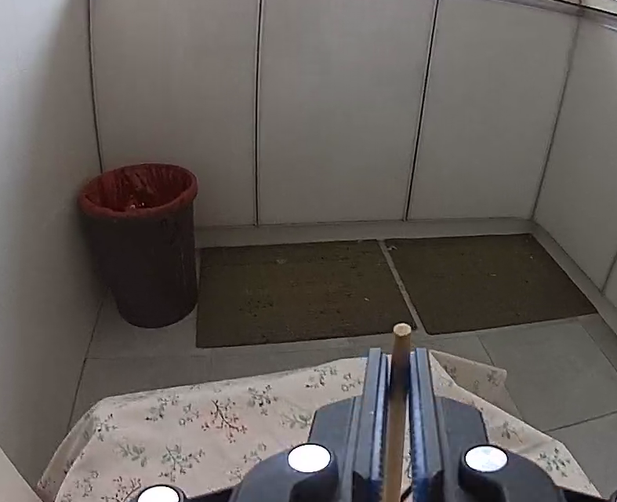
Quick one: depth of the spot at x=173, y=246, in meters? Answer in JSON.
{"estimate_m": 0.983}
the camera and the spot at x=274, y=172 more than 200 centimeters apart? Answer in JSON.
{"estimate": false}
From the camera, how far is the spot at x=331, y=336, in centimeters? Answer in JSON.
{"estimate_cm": 105.3}
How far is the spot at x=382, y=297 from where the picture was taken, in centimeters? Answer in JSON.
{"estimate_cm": 117.0}
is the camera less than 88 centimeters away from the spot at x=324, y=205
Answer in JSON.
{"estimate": false}
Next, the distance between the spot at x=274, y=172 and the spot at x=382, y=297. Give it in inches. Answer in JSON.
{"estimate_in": 16.2}
